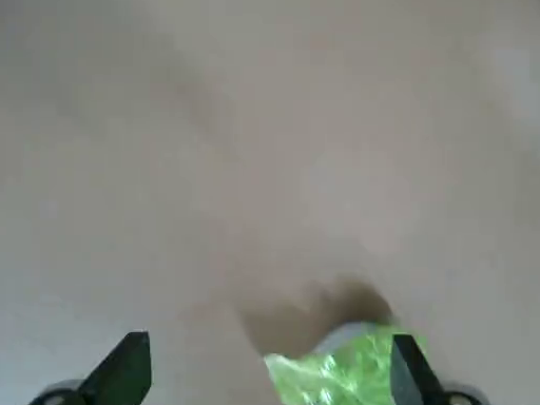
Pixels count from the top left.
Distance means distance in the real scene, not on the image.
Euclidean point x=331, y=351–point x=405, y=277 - 11 cm
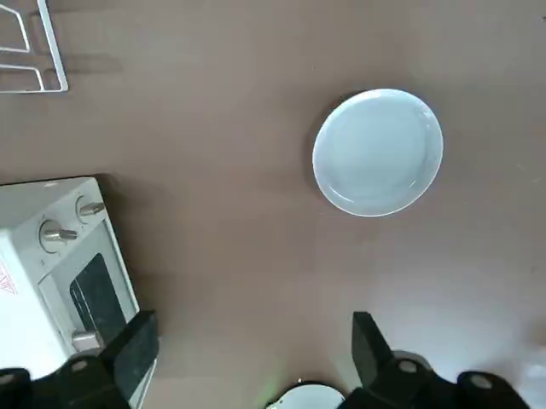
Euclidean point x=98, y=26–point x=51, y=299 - 34 cm
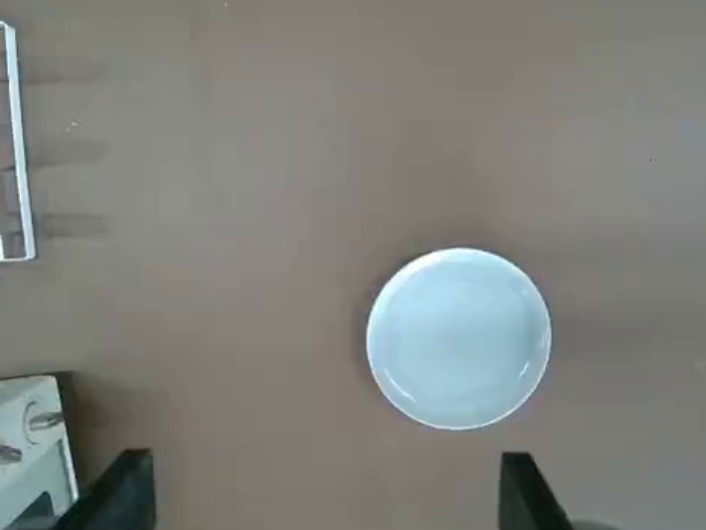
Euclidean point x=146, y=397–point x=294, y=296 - 19 cm
